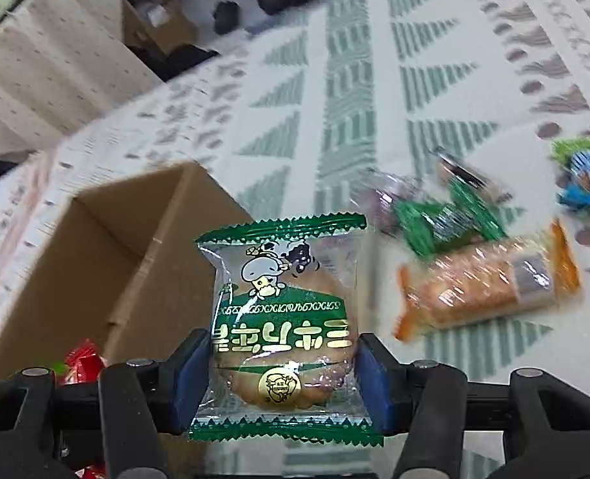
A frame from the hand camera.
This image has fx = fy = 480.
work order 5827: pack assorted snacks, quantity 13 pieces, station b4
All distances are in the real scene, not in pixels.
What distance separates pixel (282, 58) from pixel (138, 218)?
Approximately 11.4 inches.
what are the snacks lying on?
a white cloth with a green and grey pattern
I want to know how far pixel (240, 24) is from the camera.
Approximately 74.1 inches.
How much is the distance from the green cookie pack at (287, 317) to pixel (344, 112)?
Approximately 12.8 inches.
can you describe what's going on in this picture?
a gripper with black and blue fingers is holding a clear and green snack packet up close. an open cardboard box sits on the left with something red by it, and several other wrapped snacks are scattered on the patterned cloth to the right.
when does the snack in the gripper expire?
i can't tell its expiry date from this photo.
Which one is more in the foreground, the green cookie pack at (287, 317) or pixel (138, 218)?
The green cookie pack at (287, 317).
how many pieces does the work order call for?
13 pieces
